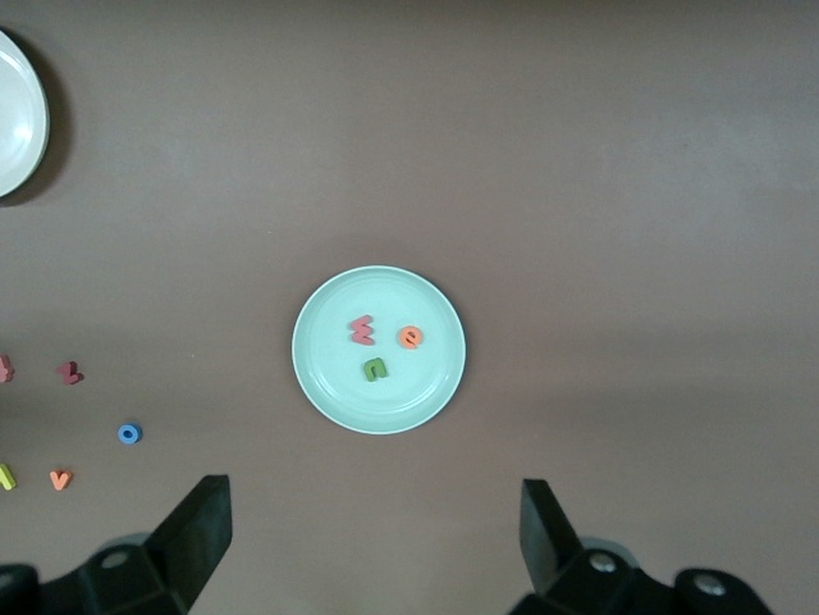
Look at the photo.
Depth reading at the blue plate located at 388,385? 59.7 cm
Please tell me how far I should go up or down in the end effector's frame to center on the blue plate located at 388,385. 8.1 cm down
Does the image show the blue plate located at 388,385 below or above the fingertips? above
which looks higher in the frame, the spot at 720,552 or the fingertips the fingertips
